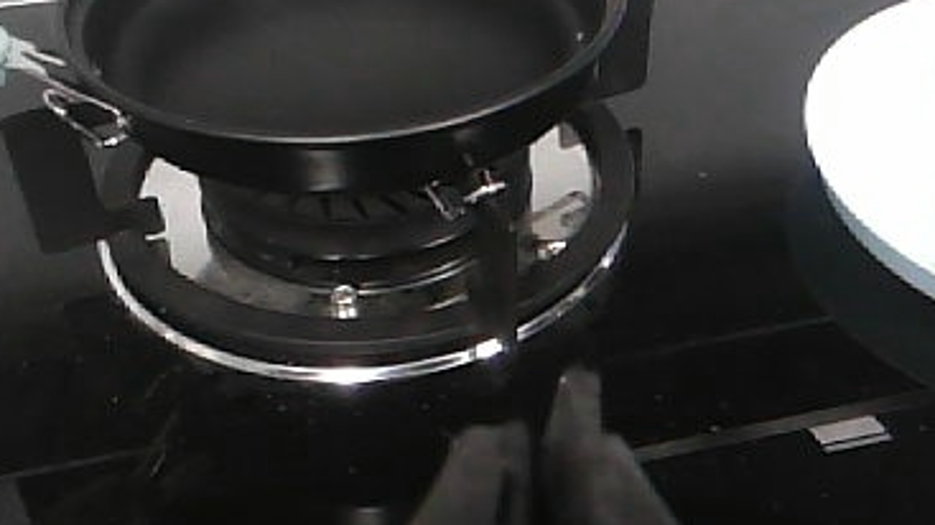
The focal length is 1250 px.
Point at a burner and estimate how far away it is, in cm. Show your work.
Position in the image: (261, 281)
Edges: (111, 283), (625, 228)
Size in pixels = sqrt((625 - 111)**2 + (283 - 228)**2) = 517 px
Real size ~ 16.1 cm
Depth = focal length * real size / size in pixels = 1250 * 16.1 / 517 = 38.9 cm
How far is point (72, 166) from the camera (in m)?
0.37
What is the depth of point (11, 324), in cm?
38.3
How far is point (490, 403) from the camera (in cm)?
35.8
